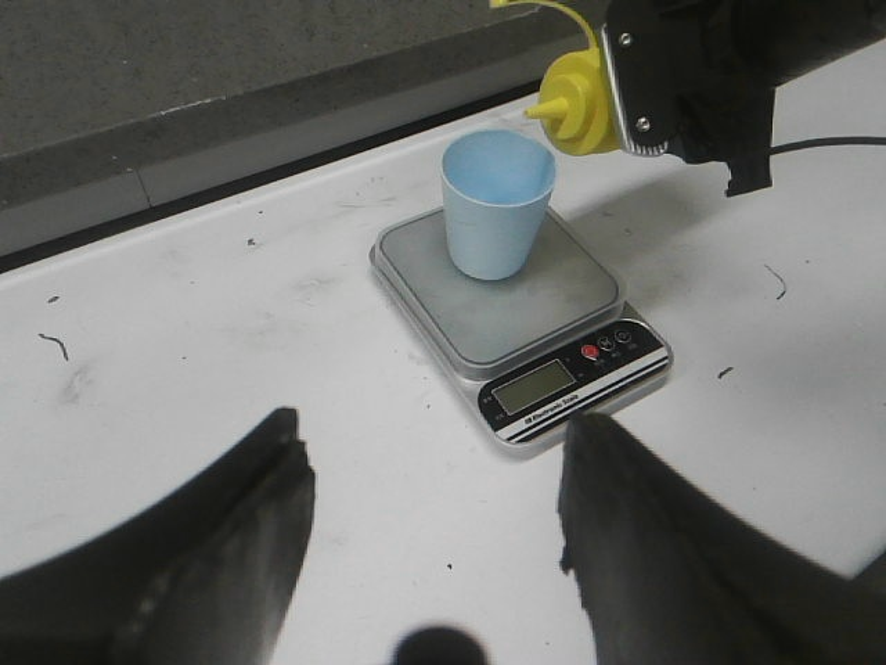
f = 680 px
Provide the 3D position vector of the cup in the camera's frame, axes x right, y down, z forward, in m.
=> [0.036, -0.091, 0.467]
